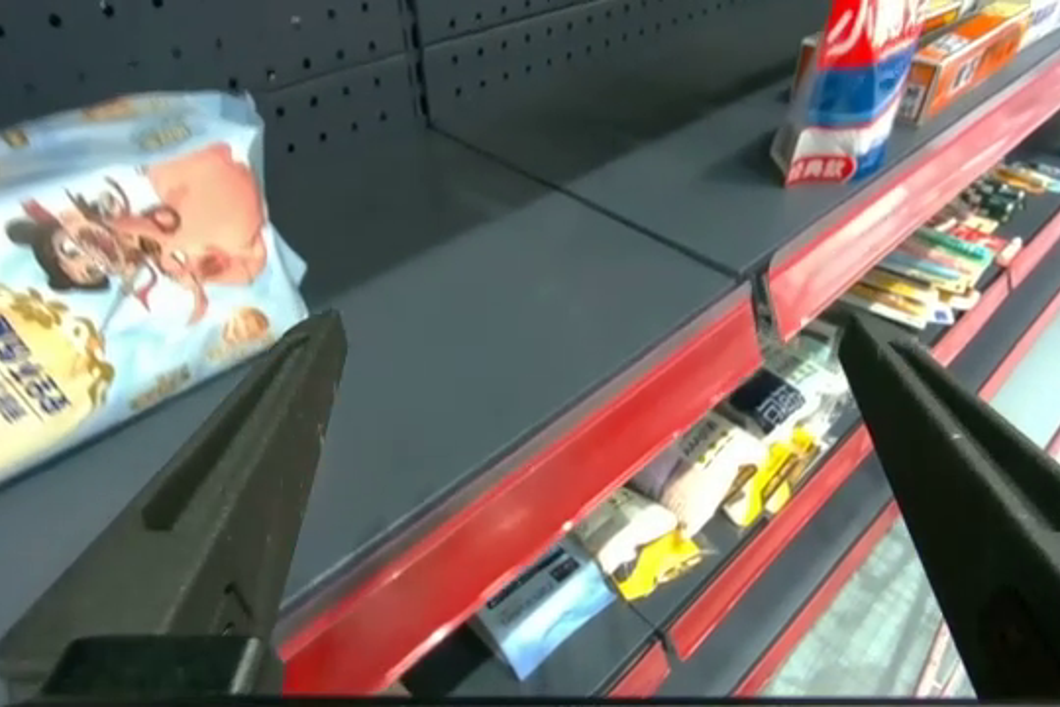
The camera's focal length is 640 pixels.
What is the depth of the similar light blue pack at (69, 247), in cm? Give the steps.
True size ≈ 12.2 cm
Edge pixels: (32, 121), (121, 420)
Size in the image = sqrt((121 - 32)^2 + (420 - 121)^2) = 312 px
Distance = focal length * true size / size in the image = 640 * 12.2 / 312 = 25.0 cm
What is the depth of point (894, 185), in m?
0.408
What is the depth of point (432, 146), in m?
0.466
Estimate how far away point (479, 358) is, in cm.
29.9
